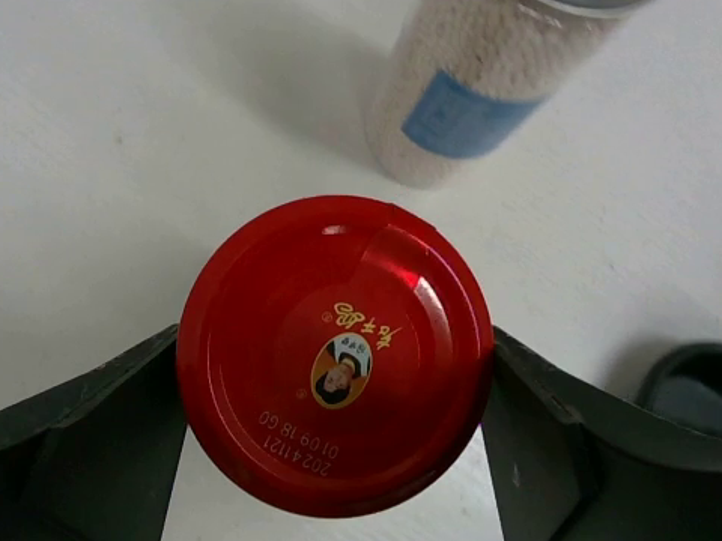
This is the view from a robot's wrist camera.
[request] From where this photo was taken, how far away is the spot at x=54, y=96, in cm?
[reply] 25.5
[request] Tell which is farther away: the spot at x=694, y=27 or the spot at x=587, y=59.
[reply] spot at x=694, y=27
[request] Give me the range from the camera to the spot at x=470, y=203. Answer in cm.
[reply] 28.3
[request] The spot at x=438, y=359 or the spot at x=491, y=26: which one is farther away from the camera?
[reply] spot at x=491, y=26
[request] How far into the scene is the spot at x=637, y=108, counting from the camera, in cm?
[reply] 31.1
